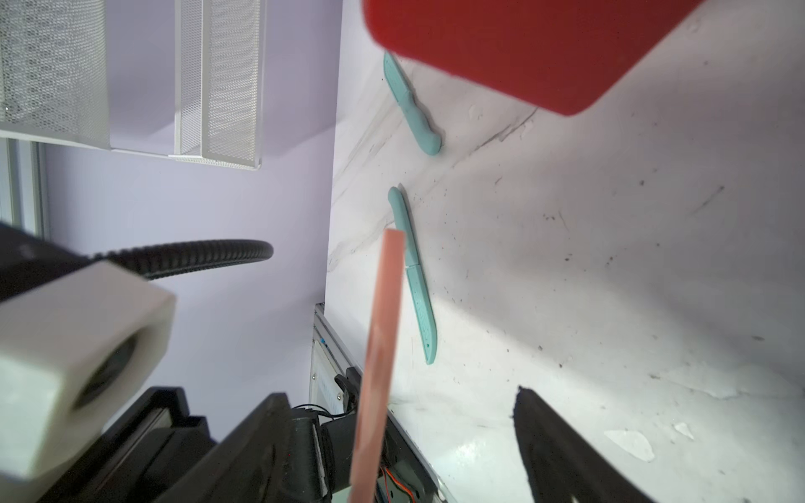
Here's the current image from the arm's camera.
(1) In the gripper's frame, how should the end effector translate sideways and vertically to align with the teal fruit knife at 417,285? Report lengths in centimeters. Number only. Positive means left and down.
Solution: [-1.8, 6.5]
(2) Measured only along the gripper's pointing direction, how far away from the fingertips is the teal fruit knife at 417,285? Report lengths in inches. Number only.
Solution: 6.5
